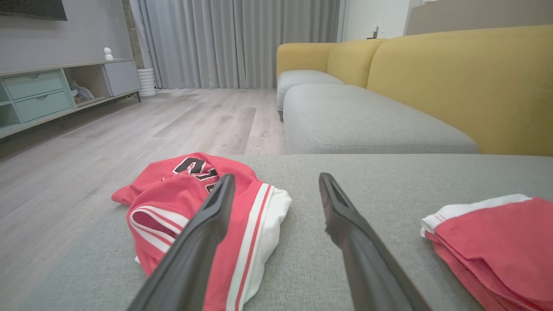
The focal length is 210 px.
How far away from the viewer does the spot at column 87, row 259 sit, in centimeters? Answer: 24 centimeters, roughly.
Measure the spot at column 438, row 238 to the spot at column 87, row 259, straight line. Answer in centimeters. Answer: Approximately 39 centimeters.
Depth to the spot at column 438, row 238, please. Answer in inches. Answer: 8 inches, roughly.
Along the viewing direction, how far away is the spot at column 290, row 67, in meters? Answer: Depth: 2.84 meters.
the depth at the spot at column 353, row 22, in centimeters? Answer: I'd estimate 263 centimeters.
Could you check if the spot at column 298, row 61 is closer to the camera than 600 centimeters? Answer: yep
